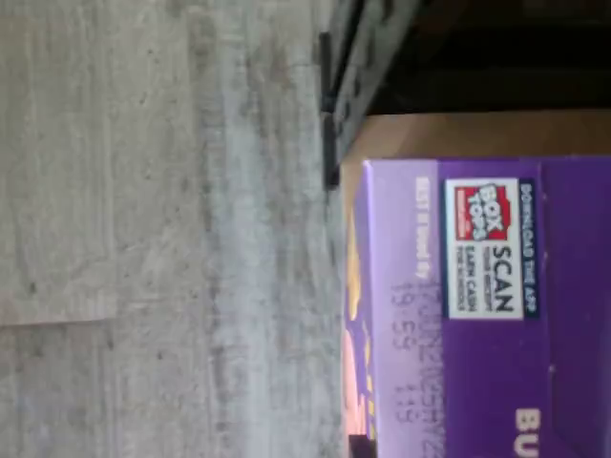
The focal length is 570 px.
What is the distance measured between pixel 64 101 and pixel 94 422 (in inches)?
8.38

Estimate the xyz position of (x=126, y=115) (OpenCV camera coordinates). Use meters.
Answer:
(-0.126, -0.083, 0.390)

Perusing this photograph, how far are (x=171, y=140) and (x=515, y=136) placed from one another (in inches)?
8.67

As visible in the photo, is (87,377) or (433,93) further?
(87,377)

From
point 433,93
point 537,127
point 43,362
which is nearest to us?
point 433,93

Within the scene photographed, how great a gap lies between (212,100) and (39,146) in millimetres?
118

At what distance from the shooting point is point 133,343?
38.3cm

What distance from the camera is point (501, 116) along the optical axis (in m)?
0.326

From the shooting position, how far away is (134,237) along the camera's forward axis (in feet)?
1.267

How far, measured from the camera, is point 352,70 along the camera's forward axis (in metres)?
0.246

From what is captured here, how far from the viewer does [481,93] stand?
0.901 ft

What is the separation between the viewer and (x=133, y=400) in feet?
1.249

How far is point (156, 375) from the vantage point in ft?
1.255

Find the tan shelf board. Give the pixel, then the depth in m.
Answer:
(449, 134), 0.326 m

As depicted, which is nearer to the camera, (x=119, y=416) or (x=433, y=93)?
(x=433, y=93)

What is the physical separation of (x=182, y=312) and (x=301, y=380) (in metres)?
0.092

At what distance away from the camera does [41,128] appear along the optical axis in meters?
0.386

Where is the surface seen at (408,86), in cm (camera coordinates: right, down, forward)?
(4.4, -7.1, 26.8)
